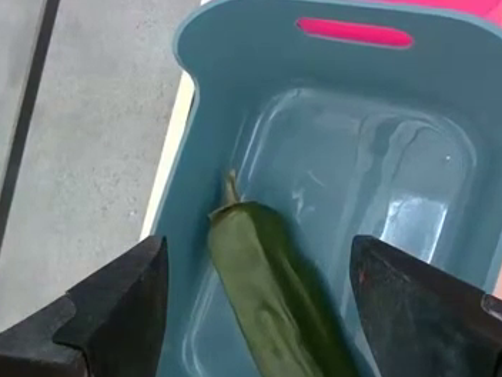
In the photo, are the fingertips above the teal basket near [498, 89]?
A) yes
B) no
B
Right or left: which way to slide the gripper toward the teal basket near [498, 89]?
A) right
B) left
A
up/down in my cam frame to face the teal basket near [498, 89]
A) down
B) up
B
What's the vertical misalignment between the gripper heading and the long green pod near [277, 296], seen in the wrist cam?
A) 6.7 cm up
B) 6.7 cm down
B
